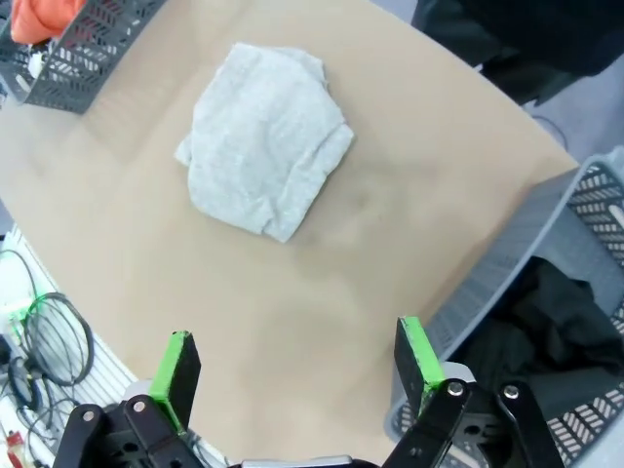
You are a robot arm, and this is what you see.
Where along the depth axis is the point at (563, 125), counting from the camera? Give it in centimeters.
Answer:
Estimated at 108.9 cm.
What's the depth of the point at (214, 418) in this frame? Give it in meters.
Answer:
It's 0.435 m away.
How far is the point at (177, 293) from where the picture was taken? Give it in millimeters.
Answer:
Roughly 429 mm.
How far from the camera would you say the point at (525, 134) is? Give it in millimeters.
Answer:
Somewhere near 342 mm.
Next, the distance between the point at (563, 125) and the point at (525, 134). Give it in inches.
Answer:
I get 43.4 in.
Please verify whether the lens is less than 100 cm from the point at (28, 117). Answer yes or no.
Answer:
yes
